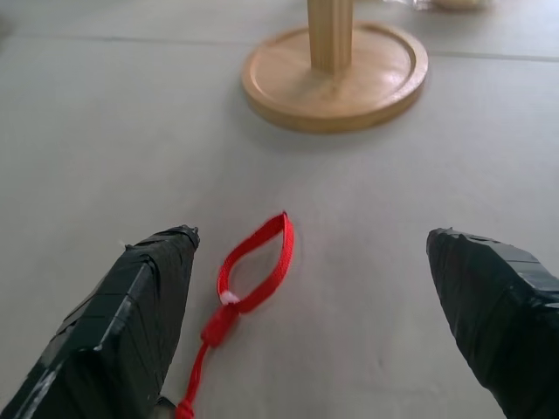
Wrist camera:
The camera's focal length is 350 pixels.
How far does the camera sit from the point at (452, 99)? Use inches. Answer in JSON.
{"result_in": 8.8}
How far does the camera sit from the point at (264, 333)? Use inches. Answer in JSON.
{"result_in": 5.7}
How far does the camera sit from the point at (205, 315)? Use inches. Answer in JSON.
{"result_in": 6.0}
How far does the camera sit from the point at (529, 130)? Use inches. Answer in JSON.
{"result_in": 7.8}
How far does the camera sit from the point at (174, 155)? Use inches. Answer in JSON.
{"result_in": 8.8}
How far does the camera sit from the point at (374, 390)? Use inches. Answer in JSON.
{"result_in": 5.0}
